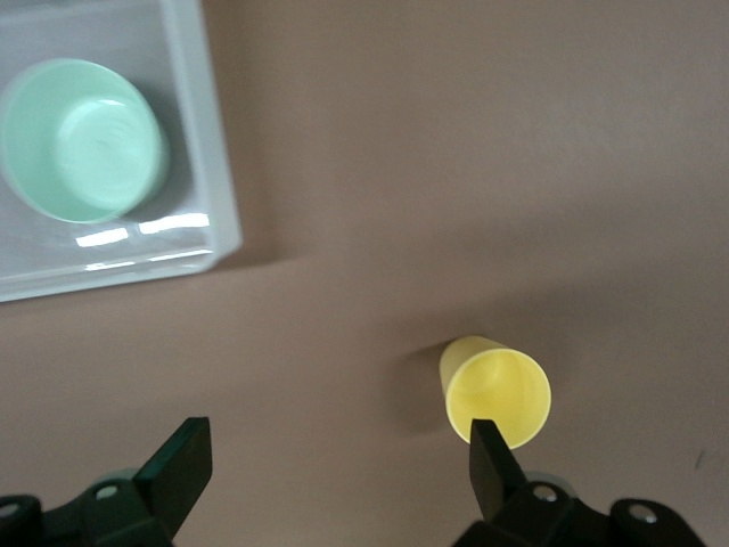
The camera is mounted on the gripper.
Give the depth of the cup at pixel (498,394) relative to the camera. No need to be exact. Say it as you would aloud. thirty-eight centimetres
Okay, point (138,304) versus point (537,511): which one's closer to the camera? point (537,511)
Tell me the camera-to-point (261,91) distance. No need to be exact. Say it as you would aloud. thirty-seven centimetres
